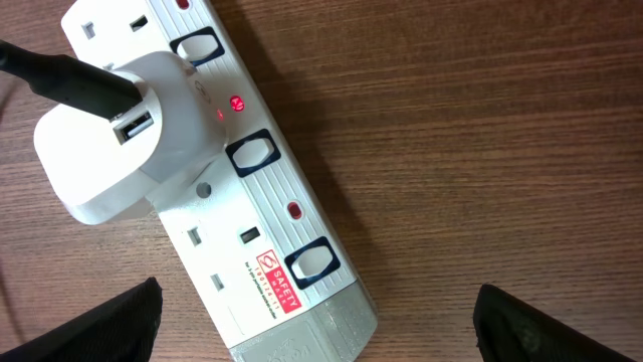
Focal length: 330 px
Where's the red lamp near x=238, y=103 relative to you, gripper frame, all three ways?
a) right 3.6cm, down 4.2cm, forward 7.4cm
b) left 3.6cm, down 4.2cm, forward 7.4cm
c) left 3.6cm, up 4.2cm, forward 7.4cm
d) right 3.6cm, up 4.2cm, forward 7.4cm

c

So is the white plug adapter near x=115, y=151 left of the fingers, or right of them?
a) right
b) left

b

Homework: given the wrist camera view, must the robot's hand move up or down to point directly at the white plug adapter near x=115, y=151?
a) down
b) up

b

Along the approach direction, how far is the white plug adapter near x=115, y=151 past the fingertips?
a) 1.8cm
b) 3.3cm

b

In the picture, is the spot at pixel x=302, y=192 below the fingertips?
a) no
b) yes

a

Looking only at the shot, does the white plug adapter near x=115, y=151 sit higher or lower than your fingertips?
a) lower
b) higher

b

